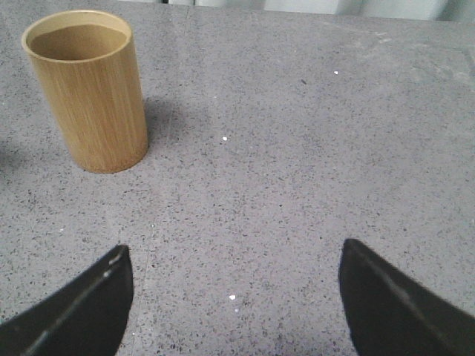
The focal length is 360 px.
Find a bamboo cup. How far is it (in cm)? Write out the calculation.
Location: (87, 89)
Edges: (51, 108), (138, 69)
Apparent size = √((138 - 51)² + (108 - 69)²) = 95 px
Physical size ≈ 7.8 cm
Distance = focal length × physical size / apparent size = 360 × 7.8 / 95 = 29.6 cm
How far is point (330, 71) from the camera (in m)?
0.51
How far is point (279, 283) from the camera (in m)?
0.30
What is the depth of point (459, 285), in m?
0.31
